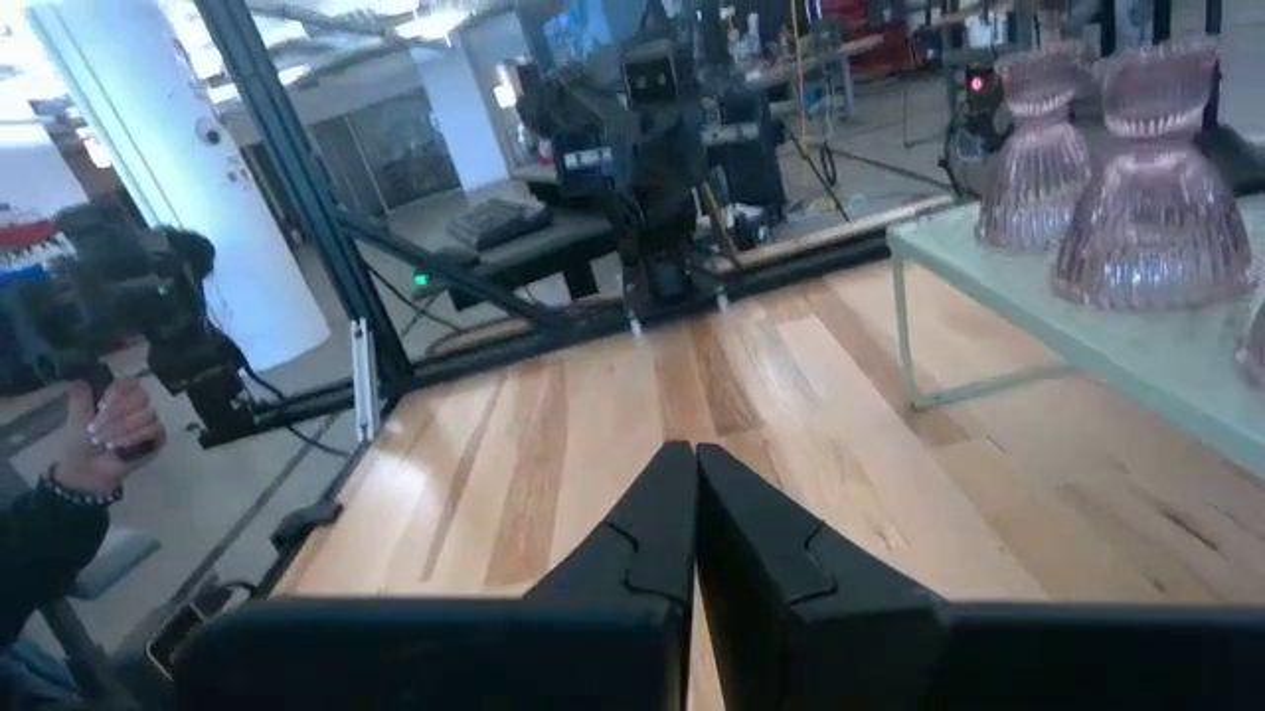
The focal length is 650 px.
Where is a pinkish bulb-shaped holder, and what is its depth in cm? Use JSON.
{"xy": [1153, 249], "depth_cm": 25.0}
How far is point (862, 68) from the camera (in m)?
4.505
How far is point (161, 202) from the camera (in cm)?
334.3
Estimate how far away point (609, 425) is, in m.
0.581
